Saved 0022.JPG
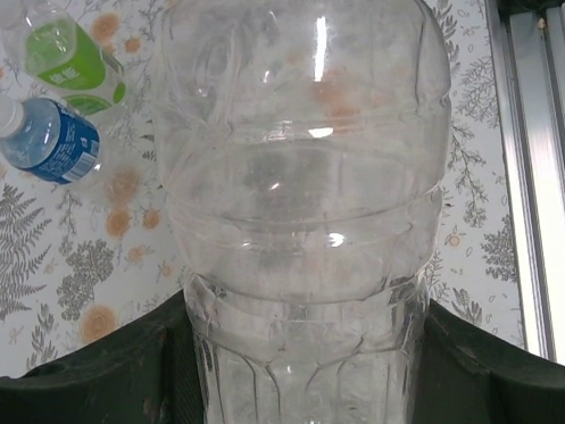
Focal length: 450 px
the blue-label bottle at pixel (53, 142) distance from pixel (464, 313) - 13.9 in
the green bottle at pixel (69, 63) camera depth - 16.5 in
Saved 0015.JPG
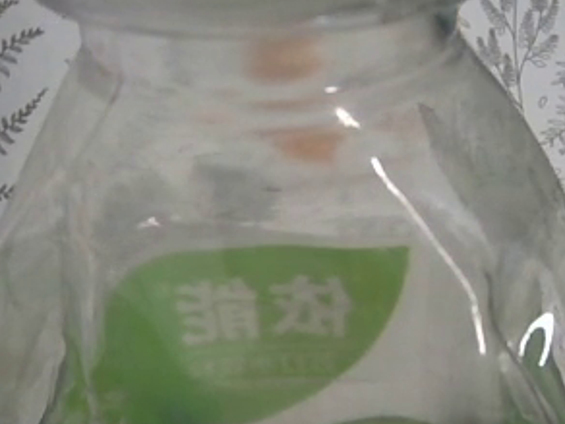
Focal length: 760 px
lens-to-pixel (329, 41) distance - 13.7 in
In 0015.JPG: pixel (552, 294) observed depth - 12.1 in
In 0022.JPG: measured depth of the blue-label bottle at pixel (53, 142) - 14.4 in
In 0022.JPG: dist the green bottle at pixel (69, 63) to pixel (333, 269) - 16.3 in
